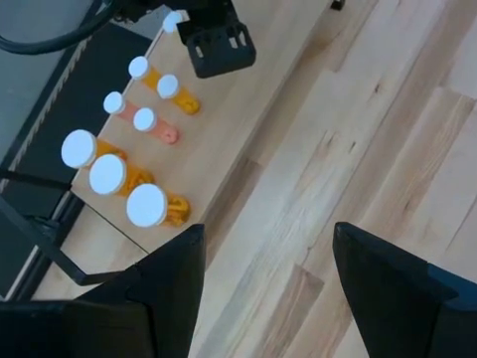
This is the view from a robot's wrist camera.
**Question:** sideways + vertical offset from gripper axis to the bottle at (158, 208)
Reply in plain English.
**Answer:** Aligning the claw with the bottle at (158, 208) in the gripper's own frame takes 93 mm to the left and 81 mm down.

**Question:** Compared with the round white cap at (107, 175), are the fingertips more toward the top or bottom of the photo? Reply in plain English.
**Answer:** The fingertips are nearer the bottom of the photo than the round white cap at (107, 175).

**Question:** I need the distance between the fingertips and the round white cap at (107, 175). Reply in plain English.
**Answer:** The fingertips are 291 mm from the round white cap at (107, 175).

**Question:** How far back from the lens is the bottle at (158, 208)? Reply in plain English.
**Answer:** About 326 mm from the camera.

